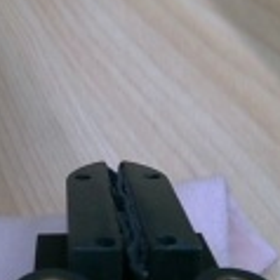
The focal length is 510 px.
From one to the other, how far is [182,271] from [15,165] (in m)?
0.090

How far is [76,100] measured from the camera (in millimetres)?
162

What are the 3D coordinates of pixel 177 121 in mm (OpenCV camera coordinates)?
(11, -6, 163)

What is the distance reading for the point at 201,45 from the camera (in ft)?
0.602

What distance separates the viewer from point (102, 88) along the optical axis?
16.6 centimetres

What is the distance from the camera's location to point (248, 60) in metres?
0.183

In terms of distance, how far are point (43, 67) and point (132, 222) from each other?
103mm

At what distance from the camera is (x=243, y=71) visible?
18.0 centimetres

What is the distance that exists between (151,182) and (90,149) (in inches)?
2.67

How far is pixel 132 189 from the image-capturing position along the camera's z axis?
0.083 metres

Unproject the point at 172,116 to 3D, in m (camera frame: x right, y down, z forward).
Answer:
(0.010, -0.007, 0.164)

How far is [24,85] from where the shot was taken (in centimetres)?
16.1

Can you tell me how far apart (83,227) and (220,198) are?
6.0 centimetres

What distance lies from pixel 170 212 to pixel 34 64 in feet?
0.348

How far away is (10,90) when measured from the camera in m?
0.159

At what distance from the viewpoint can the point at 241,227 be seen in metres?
0.145

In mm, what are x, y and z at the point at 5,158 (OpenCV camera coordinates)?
(-39, 5, 145)
